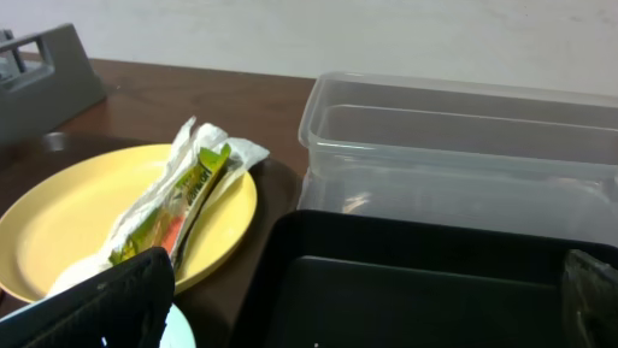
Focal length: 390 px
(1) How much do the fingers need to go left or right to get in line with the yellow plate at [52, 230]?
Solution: 24 centimeters left
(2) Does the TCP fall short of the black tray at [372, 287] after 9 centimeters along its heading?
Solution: Yes
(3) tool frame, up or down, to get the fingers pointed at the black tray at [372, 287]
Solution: Down
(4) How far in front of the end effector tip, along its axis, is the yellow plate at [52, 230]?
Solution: 17 centimeters
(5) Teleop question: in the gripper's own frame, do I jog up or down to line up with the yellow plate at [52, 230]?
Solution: Down
